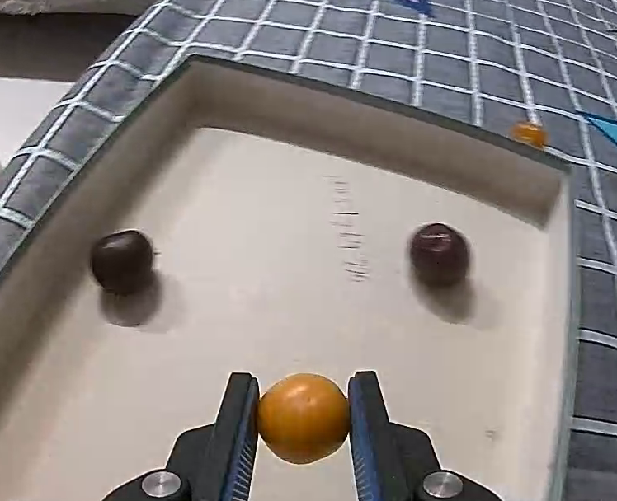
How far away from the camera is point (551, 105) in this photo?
0.311 m

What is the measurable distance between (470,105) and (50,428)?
28.8 centimetres

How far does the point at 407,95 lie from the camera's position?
0.301 m

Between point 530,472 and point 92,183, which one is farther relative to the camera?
point 92,183

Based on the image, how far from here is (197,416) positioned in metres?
0.173

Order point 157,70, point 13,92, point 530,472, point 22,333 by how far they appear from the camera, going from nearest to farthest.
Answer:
point 530,472 → point 22,333 → point 157,70 → point 13,92

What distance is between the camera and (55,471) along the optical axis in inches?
6.09

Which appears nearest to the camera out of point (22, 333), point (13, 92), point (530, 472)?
point (530, 472)

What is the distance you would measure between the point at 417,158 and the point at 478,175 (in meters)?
0.032

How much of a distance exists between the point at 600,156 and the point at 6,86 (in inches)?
54.07

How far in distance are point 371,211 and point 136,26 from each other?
0.732ft

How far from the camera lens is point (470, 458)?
170mm

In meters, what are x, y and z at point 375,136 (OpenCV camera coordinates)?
(0.034, -0.058, 0.254)

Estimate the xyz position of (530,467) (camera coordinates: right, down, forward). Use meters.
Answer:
(0.080, 0.078, 0.159)

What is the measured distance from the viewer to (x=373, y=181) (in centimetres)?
25.0

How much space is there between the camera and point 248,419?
0.103 meters

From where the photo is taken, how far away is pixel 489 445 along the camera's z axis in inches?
6.82

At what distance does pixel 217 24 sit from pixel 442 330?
0.886ft

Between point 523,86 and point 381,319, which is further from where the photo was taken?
point 523,86

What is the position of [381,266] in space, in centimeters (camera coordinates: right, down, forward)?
(3.2, 0.7, 21.9)

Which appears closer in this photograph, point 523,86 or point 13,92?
point 523,86

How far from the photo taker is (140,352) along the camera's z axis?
18.6 centimetres

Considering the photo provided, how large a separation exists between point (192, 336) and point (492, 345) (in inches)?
4.80
